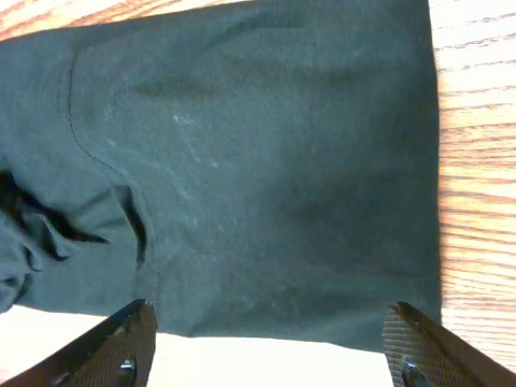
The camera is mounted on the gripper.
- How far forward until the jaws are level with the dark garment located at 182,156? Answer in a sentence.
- Measured along the approach axis, the fingertips are short of the dark garment located at 182,156 by 0.128 m.
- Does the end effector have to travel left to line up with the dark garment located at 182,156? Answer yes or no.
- Yes.
